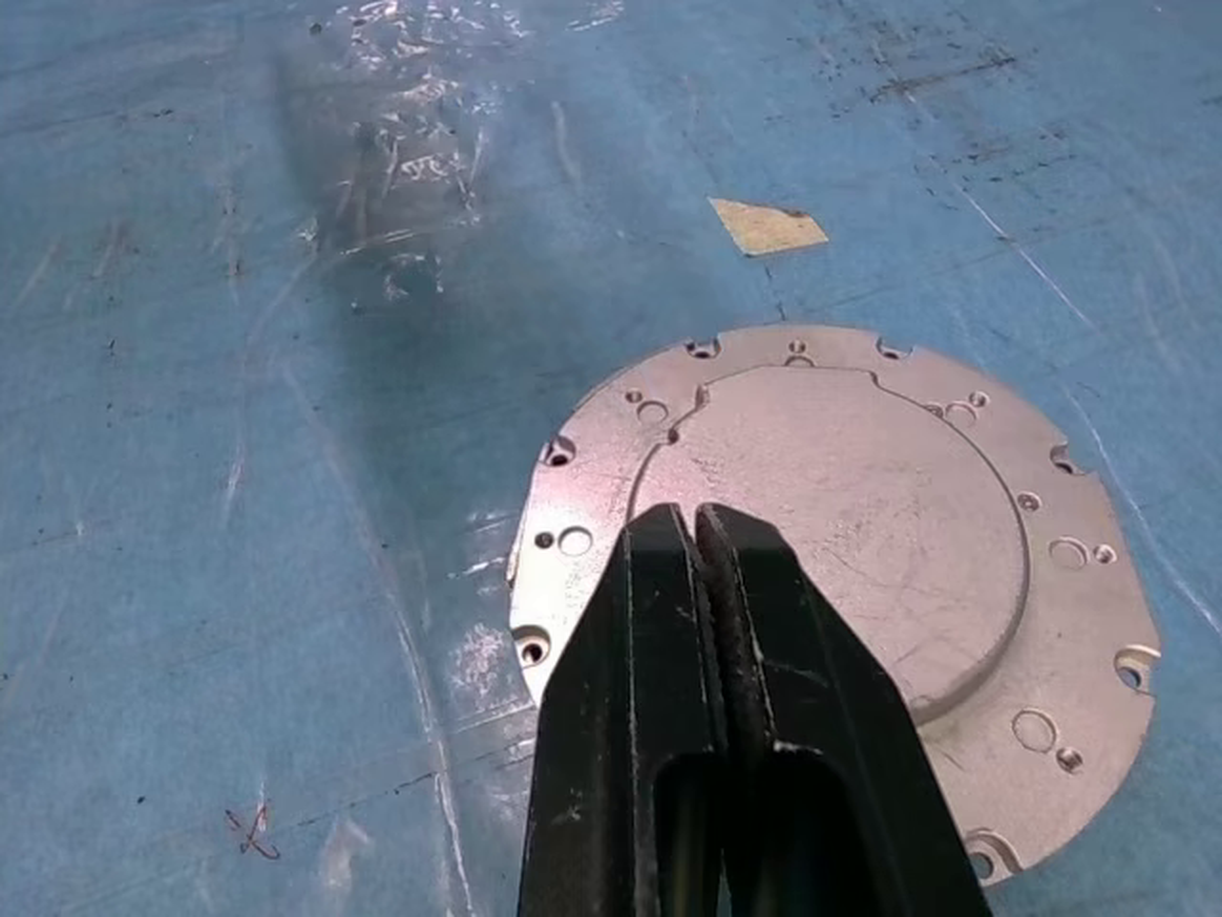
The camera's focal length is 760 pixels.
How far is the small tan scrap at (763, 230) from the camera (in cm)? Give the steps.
Real size ≈ 3.0 cm
Edge pixels: (722, 224), (826, 241)
Apparent size = √((826 − 722)² + (241 − 224)²) = 105 px
Distance from the camera = focal length × real size ÷ apparent size = 760 × 3.0 ÷ 105 = 21.7 cm
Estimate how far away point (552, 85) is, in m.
0.27
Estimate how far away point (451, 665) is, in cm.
14.9
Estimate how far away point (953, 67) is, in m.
0.26
